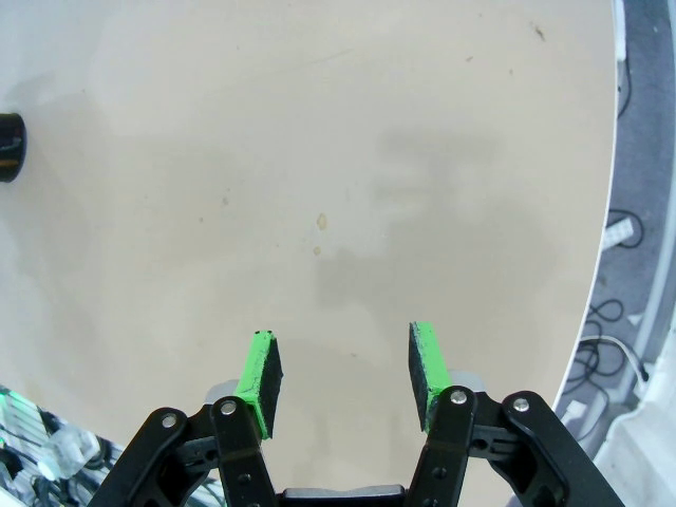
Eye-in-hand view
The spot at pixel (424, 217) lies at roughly 275 millimeters from the camera.
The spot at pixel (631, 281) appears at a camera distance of 1003 millimeters.
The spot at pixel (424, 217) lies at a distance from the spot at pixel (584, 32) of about 215 millimeters.
